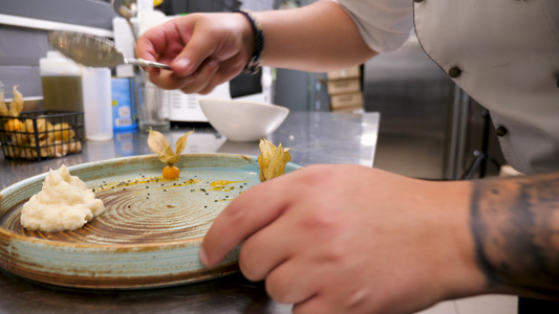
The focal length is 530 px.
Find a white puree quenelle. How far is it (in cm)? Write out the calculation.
Pixel: (61, 204)
Opposite edges: (21, 217), (93, 194)
Size in the image = √((93 - 21)² + (217 - 194)²) = 76 px
True size ≈ 6.8 cm
Distance from the camera = focal length × true size / size in the image = 530 × 6.8 / 76 = 47.4 cm
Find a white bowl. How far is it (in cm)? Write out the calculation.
Pixel: (243, 118)
Opposite edges: (203, 113), (282, 121)
Size in the image = √((282 - 203)² + (121 - 113)²) = 79 px
True size ≈ 14.1 cm
Distance from the camera = focal length × true size / size in the image = 530 × 14.1 / 79 = 94.6 cm
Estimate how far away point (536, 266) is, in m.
0.38
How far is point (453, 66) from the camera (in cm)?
68.6
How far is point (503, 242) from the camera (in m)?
0.38
